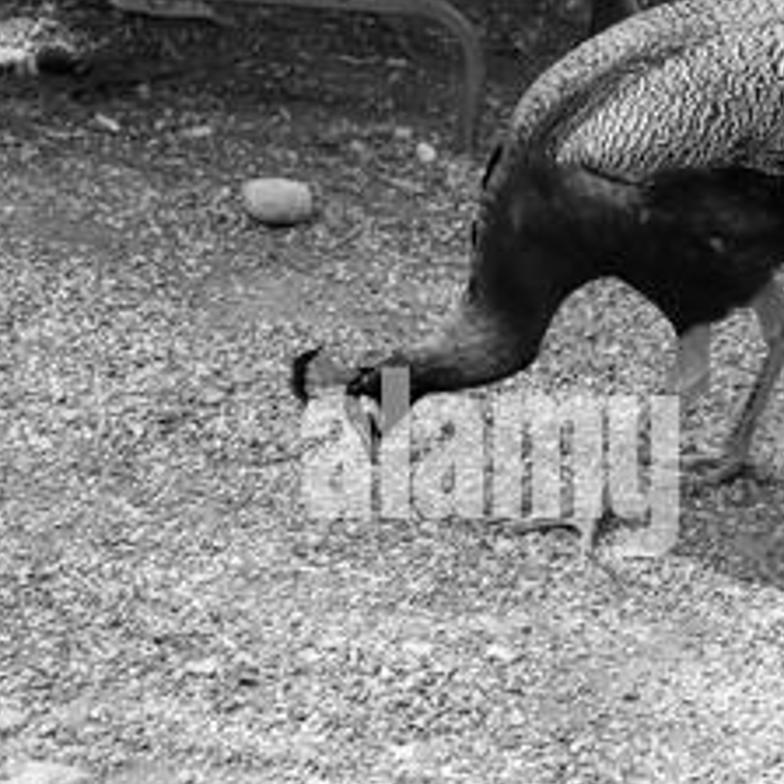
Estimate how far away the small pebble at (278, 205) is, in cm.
524.6
